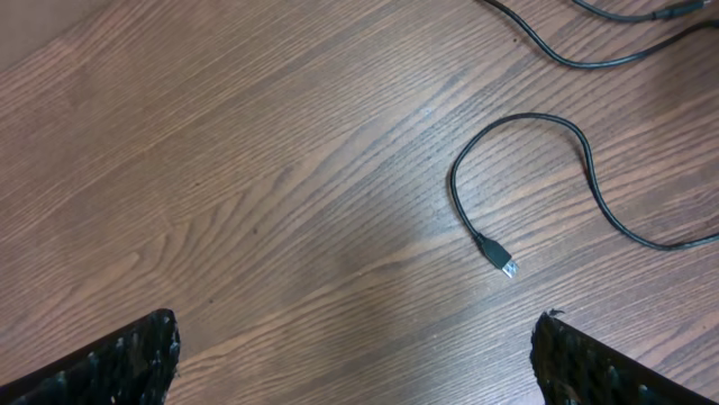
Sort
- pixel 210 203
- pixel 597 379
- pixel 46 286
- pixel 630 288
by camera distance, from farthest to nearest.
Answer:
1. pixel 46 286
2. pixel 210 203
3. pixel 630 288
4. pixel 597 379

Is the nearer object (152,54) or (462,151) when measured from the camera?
(462,151)

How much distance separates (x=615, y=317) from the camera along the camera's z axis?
312 millimetres

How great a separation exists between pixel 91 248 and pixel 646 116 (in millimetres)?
554

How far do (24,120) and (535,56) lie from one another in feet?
1.77

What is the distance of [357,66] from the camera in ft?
1.15

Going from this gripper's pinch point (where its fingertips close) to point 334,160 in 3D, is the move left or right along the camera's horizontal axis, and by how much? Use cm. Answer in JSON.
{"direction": "left", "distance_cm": 2.4}

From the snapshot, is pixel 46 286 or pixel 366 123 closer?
pixel 366 123

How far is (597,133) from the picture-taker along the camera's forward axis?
0.32 metres

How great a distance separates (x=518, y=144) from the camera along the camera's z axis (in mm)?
328

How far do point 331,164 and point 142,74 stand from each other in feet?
0.75

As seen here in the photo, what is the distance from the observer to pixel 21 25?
402 millimetres

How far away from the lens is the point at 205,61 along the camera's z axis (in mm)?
375

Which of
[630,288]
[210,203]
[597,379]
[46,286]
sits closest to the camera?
[597,379]

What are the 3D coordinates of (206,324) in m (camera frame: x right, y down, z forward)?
(-0.155, 0.121, 0.364)

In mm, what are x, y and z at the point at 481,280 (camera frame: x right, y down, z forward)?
(109, 70, 329)

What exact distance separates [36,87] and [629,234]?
0.62 metres

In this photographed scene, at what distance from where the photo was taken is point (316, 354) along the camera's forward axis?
34.8cm

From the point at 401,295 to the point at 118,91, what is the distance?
365 millimetres

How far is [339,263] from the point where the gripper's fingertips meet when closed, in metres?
0.25

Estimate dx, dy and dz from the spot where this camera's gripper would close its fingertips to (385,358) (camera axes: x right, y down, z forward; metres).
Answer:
(0.024, 0.110, 0.243)

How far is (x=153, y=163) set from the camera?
379 millimetres

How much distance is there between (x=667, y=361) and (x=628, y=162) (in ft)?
0.56

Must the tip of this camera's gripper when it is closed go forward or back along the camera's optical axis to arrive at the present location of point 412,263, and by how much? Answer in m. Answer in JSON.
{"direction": "forward", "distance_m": 0.243}

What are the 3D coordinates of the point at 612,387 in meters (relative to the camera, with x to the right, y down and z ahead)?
(0.047, 0.034, 0.068)

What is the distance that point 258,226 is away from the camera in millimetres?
360
